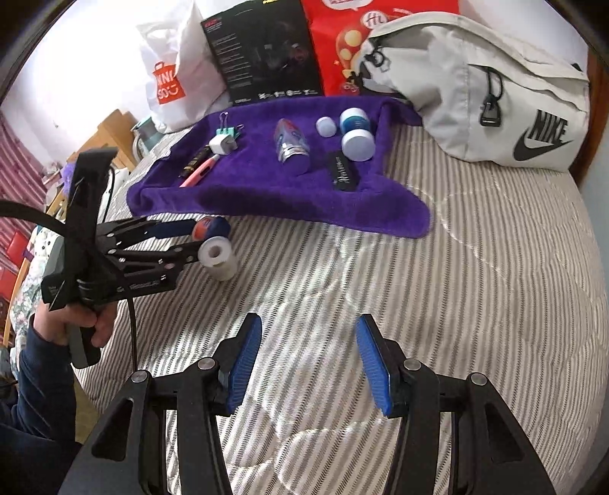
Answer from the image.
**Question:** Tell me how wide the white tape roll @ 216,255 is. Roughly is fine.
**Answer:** The white tape roll @ 216,255: about 3 centimetres.

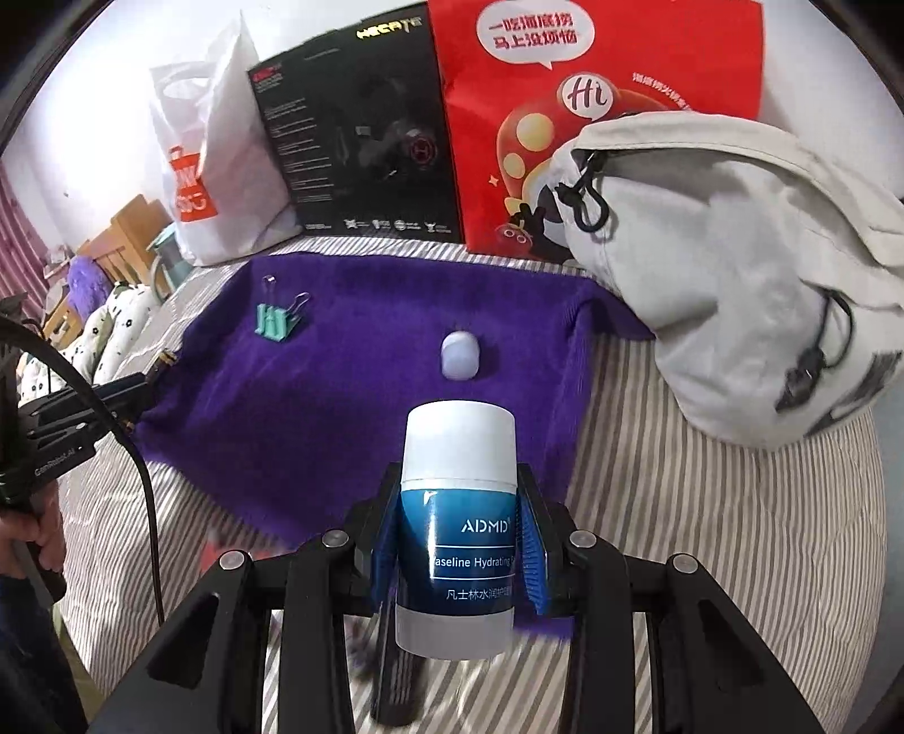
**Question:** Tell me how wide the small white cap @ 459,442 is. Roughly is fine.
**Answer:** The small white cap @ 459,442: about 3 centimetres.

